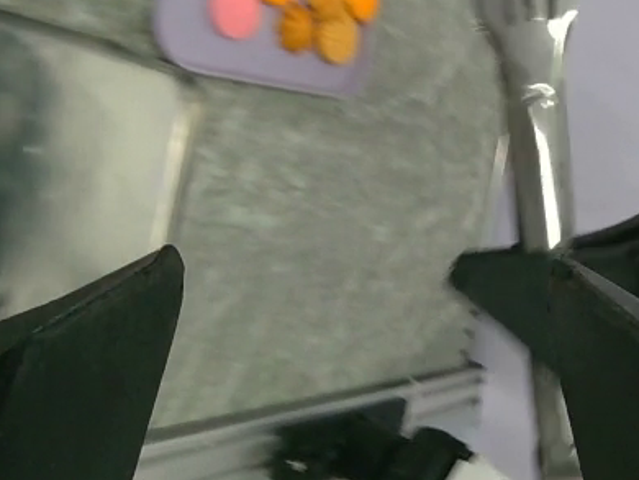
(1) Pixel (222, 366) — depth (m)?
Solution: Approximately 0.559 m
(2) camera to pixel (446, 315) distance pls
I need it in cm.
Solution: Approximately 81.3 cm
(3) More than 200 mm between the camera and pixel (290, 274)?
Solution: Yes
